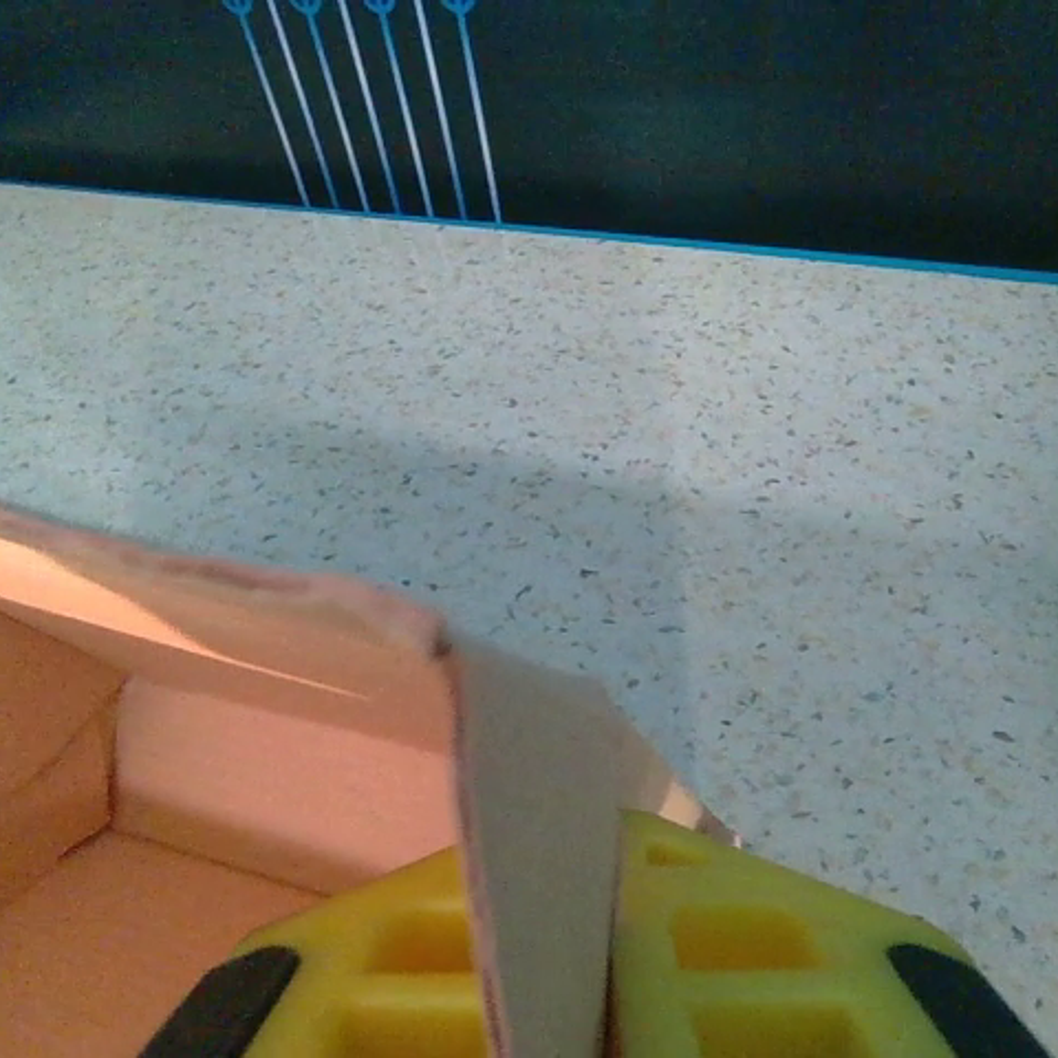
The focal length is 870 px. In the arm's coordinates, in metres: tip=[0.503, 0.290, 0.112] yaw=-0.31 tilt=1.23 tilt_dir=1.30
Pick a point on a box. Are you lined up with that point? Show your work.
Box: at (137, 750)
Where the gripper would land if lowered vertically: below the picture
Offset right in the picture ≈ -0.098 m
Offset up in the picture ≈ 0.050 m
Picture right, in the arm's axes = (cos(yaw), sin(yaw)) = (cos(-0.31), sin(-0.31)) = (0.952, -0.305)
Picture up, in the arm's axes = (-sin(yaw), cos(yaw)) = (0.305, 0.952)
Move = offset right * picture right + offset up * picture up = -0.098 * (0.952, -0.305) + 0.050 * (0.305, 0.952) = (-0.078, 0.077) m
Target = tip + move = (0.503, 0.290) + (-0.078, 0.077) = (0.425, 0.367) m
Length of the move = sqrt((-0.078)^2 + 0.077^2) = 0.110 m
Lined up (within 0.02 m)? 0.110 >= 0.02, so no
